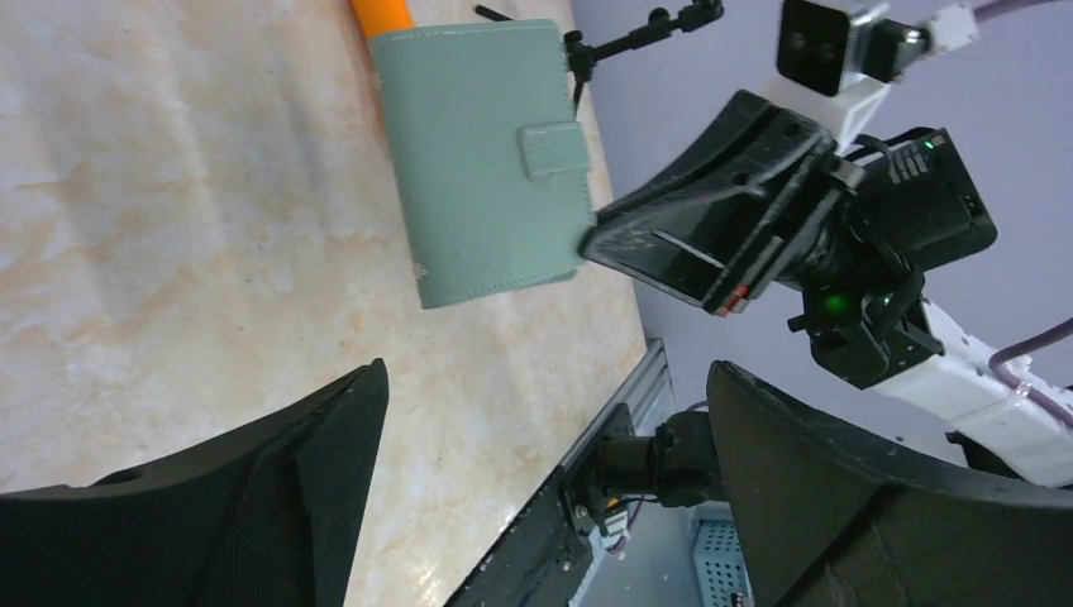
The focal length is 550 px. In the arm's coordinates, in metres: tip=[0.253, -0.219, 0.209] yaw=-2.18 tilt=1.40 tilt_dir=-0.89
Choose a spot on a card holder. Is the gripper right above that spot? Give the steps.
Card holder: pixel (486, 138)
Spot straight below the gripper: (171, 426)
Offset right in the picture ~ 0.011 m
Offset up in the picture ~ 0.099 m
Picture right, in the arm's axes = (cos(yaw), sin(yaw)) = (cos(-2.18), sin(-2.18)) = (-0.572, -0.820)
Picture up, in the arm's axes = (-sin(yaw), cos(yaw)) = (0.820, -0.572)
Move = offset right * picture right + offset up * picture up = 0.011 * (-0.572, -0.820) + 0.099 * (0.820, -0.572) = (0.075, -0.066) m
Target = tip + move = (0.253, -0.219) + (0.075, -0.066) = (0.328, -0.285) m
Distance to move = sqrt(0.075**2 + (-0.066)**2) = 0.100 m
Lined up (within 0.02 m)? 0.100 >= 0.02, so no
